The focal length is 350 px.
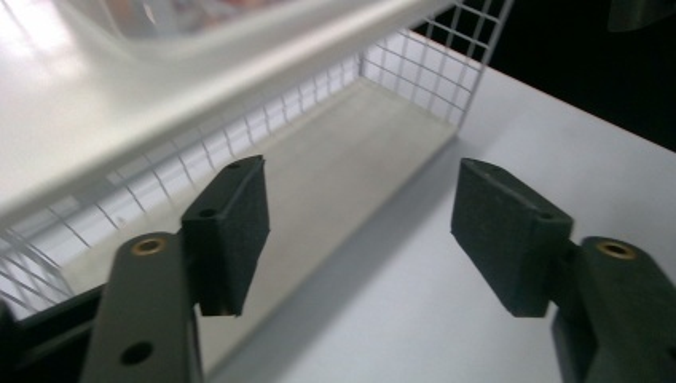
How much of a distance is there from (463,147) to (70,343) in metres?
0.400

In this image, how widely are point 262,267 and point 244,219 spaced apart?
0.212 metres

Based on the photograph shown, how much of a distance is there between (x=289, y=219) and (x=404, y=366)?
0.499 feet

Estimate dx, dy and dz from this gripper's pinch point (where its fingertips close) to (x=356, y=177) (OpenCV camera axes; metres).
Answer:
(0.009, -0.020, 0.235)

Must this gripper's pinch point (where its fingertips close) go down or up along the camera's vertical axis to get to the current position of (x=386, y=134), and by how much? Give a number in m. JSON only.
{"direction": "up", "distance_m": 0.069}

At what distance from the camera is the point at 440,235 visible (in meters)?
0.326

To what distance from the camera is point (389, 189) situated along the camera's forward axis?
13.35 inches

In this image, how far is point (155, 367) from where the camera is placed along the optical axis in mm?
45

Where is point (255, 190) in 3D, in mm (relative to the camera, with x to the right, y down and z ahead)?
(-22, 0, 95)

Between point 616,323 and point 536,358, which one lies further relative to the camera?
point 536,358

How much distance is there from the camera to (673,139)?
59.3 centimetres

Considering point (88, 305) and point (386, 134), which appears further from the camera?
point (386, 134)

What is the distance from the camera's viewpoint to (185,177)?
1.128ft

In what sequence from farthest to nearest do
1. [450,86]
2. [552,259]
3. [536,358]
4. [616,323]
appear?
1. [450,86]
2. [536,358]
3. [552,259]
4. [616,323]

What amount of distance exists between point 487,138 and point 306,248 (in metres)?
0.262

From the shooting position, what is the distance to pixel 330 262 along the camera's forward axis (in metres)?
0.304

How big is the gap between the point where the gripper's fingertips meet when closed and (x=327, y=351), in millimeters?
187

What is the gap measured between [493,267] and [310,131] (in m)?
0.321

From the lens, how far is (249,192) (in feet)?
0.294

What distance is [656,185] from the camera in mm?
380

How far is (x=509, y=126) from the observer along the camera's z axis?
1.405 ft

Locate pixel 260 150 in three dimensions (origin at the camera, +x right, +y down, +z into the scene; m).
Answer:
(-0.081, -0.043, 0.368)

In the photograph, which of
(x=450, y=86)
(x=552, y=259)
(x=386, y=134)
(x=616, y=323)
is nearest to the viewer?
(x=616, y=323)

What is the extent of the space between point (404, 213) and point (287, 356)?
167 millimetres

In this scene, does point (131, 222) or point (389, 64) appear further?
point (389, 64)

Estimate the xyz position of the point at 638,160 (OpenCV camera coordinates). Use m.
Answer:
(0.357, -0.036, 0.404)

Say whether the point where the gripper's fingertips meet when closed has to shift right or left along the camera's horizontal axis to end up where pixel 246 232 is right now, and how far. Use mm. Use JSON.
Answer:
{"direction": "left", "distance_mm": 33}
